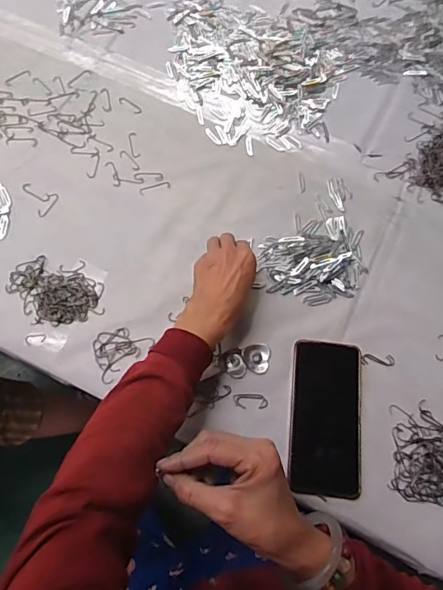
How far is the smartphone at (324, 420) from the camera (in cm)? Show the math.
Opposite edges: (324, 342), (324, 497)
Physical size parallel to the image plane: about 18.0 cm
Apparent size = 497 - 342 = 155 px
Focal length: about 450 px
Depth = focal length * physical size / apparent size = 450 * 18.0 / 155 = 52.3 cm
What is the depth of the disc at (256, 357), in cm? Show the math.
Opposite edges: (257, 344), (257, 374)
Physical size parallel to the image plane: about 3.7 cm
Apparent size = 374 - 344 = 30 px
Depth = focal length * physical size / apparent size = 450 * 3.7 / 30 = 55.5 cm
